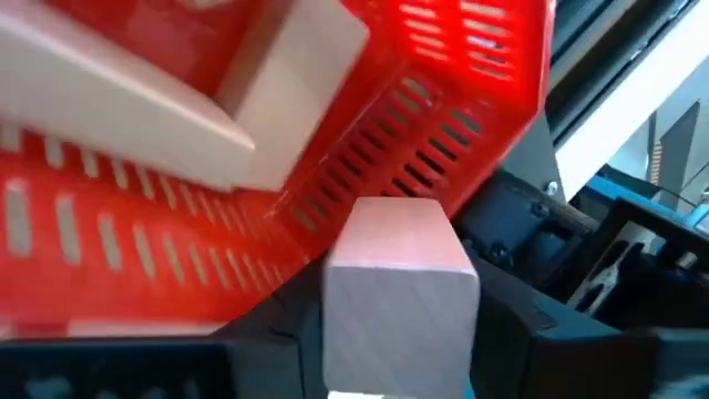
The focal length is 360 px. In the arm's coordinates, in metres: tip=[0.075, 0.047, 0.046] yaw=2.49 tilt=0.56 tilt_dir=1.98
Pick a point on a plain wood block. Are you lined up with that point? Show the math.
Plain wood block: pixel (399, 272)
Going straight down, the gripper lands at: (312, 162)
Gap right in the image ≈ -0.015 m, ignoring height (the point only appears right of the landing spot because of the viewpoint)
Gap up in the image ≈ 0.025 m, ignoring height (the point only appears below the landing spot because of the viewpoint)
Image right, in the arm's axes = (cos(yaw), sin(yaw)) = (cos(2.49), sin(2.49)) = (-0.795, 0.606)
Image up, in the arm's axes = (-sin(yaw), cos(yaw)) = (-0.606, -0.795)
Move = gap right × image right + gap up × image up = -0.015 × (-0.795, 0.606) + 0.025 × (-0.606, -0.795) = (-0.003, -0.029) m
Target = tip + move = (0.075, 0.047) + (-0.003, -0.029) = (0.072, 0.018) m
Distance to move = √((-0.003)² + (-0.029)²) = 0.029 m
Lined up (within 0.02 m)? 0.029 ≥ 0.02, so no
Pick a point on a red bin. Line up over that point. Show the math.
Red bin: pixel (334, 123)
Going straight down, the gripper lands at: (312, 162)
Gap right in the image ≈ 0.011 m
Gap up in the image ≈ 0.016 m
Image right, in the arm's axes = (cos(yaw), sin(yaw)) = (cos(2.49), sin(2.49)) = (-0.795, 0.606)
Image up, in the arm's axes = (-sin(yaw), cos(yaw)) = (-0.606, -0.795)
Move = gap right × image right + gap up × image up = 0.011 × (-0.795, 0.606) + 0.016 × (-0.606, -0.795) = (-0.018, -0.006) m
Target = tip + move = (0.075, 0.047) + (-0.018, -0.006) = (0.057, 0.041) m
Distance to move = √((-0.018)² + (-0.006)²) = 0.019 m
Lined up to begin with (within 0.02 m)? 0.019 < 0.02, so yes
